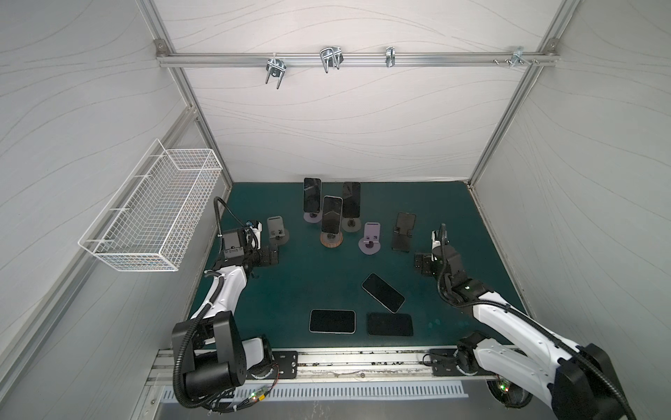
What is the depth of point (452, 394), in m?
0.714
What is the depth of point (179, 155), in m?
0.788
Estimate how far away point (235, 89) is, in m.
0.923
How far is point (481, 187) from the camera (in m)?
1.253
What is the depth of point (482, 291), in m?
0.599
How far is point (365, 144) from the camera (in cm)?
111.9
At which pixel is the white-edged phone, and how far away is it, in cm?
(326, 321), 82.5 cm
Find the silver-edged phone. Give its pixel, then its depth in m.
(389, 297), 0.894 m
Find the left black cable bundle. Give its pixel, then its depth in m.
(224, 399), 0.702 m
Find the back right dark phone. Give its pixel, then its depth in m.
(351, 193), 1.008 m
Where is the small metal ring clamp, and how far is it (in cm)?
(390, 58), 80.4 cm
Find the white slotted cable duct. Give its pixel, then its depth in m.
(268, 393), 0.702 m
